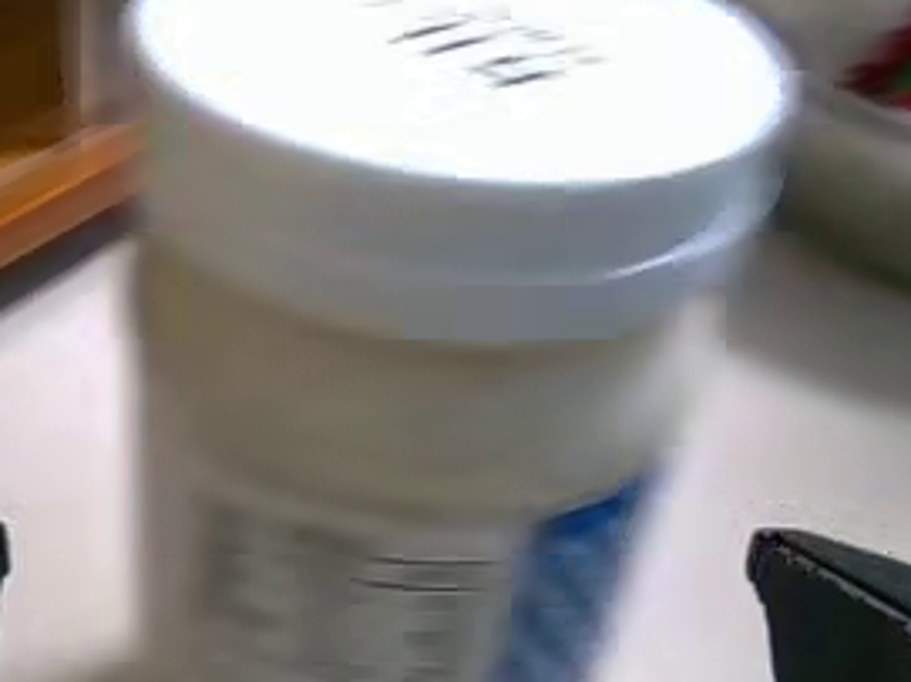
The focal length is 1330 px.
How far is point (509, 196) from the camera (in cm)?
10.1
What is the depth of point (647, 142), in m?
0.11
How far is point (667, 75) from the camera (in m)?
0.12
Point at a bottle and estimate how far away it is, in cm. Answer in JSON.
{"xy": [428, 384], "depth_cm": 11.3}
